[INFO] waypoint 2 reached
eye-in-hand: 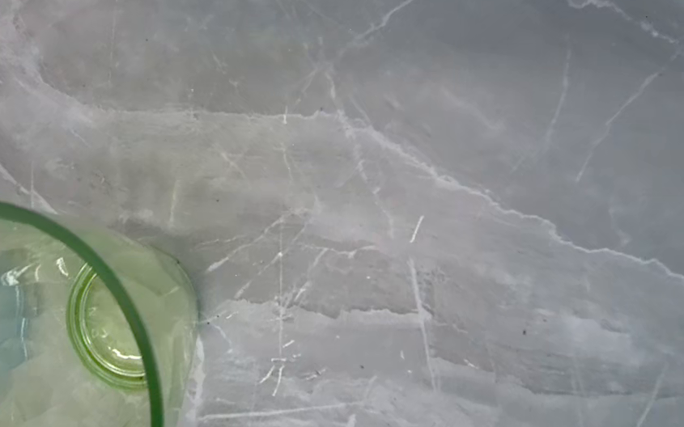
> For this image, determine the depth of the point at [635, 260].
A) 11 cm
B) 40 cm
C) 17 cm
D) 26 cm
D)
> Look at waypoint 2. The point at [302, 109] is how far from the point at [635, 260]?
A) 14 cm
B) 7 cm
A)
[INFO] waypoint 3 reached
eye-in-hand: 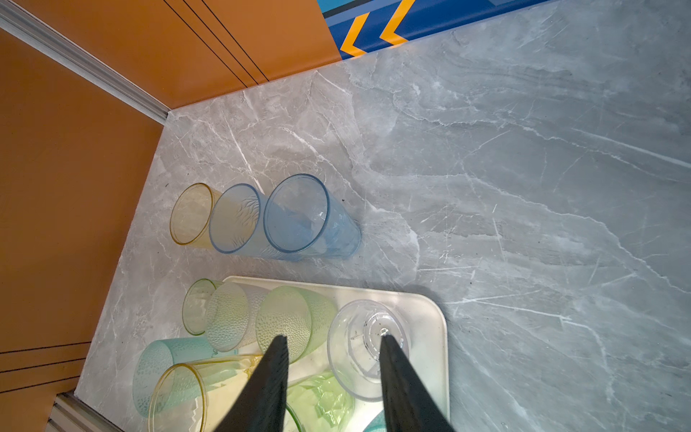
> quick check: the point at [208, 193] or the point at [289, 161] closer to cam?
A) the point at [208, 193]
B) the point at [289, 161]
A)
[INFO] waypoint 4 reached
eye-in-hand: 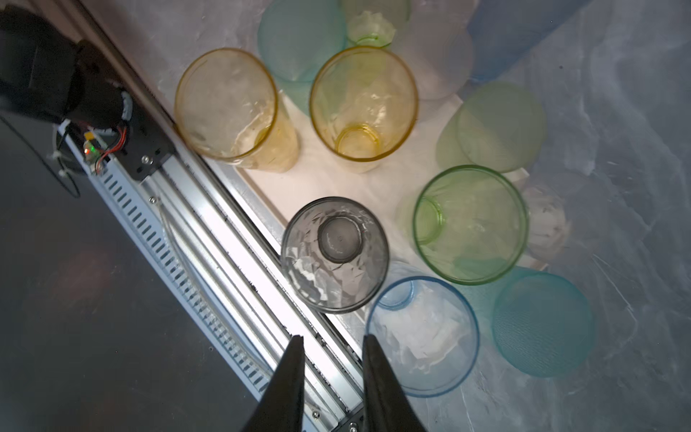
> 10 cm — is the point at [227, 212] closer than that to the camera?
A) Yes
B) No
B)
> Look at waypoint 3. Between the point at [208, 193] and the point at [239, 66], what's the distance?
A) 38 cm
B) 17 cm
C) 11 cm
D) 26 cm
A)
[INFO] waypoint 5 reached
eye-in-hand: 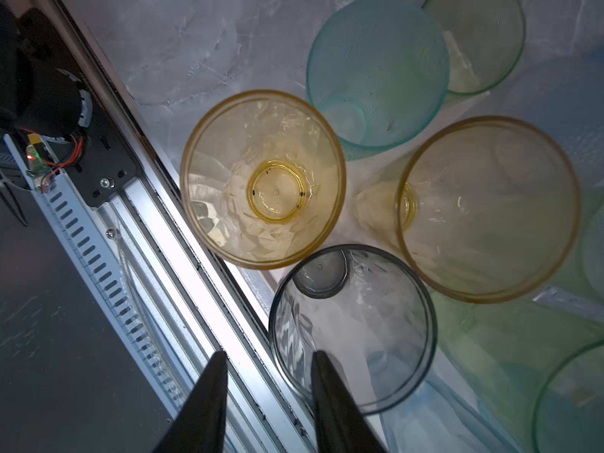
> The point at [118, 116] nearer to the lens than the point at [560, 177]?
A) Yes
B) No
B)
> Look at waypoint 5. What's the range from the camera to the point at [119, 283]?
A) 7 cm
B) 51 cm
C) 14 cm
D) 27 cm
D)
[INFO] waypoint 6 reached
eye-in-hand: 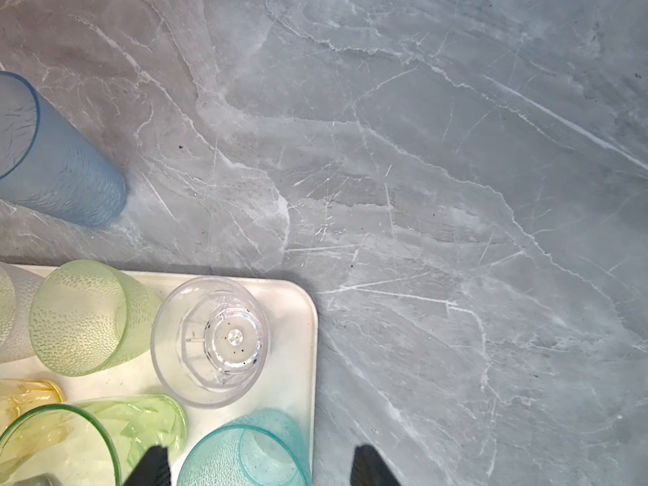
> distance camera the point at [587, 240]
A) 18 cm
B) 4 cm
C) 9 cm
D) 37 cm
D)
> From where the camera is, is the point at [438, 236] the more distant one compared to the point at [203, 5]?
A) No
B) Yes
A)
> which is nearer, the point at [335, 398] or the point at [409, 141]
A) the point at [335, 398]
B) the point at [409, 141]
A)
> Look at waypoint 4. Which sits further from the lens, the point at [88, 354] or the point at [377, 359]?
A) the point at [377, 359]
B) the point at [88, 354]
B)
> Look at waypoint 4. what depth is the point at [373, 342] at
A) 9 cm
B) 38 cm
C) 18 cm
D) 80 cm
A)
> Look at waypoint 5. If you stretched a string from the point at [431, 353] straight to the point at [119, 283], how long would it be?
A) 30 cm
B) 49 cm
A)
